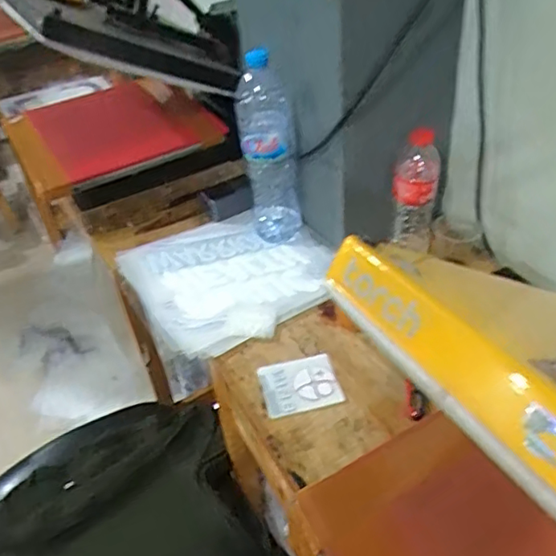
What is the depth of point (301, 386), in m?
0.776
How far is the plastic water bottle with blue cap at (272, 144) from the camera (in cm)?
94.7
